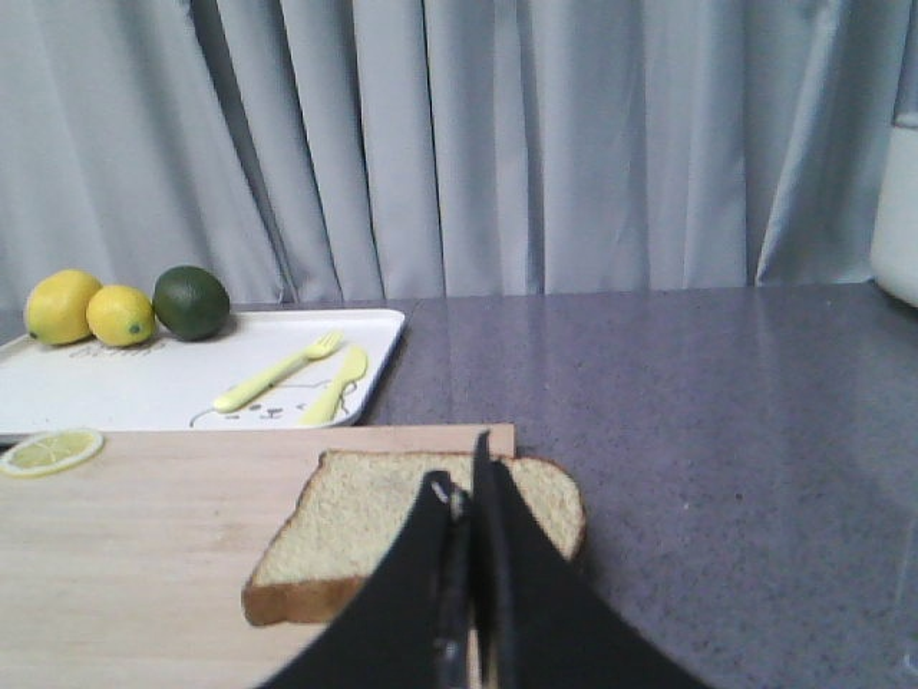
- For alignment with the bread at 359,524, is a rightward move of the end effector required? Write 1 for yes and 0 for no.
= 0
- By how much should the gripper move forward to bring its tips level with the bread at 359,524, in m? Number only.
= 0.180
